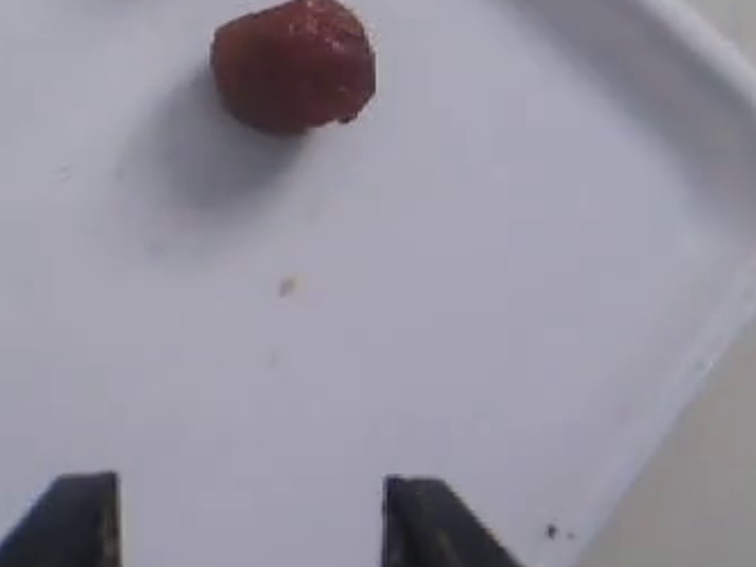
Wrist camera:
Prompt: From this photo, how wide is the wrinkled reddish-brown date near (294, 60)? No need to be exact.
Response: 28 millimetres

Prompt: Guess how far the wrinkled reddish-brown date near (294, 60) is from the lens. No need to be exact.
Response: 189 millimetres

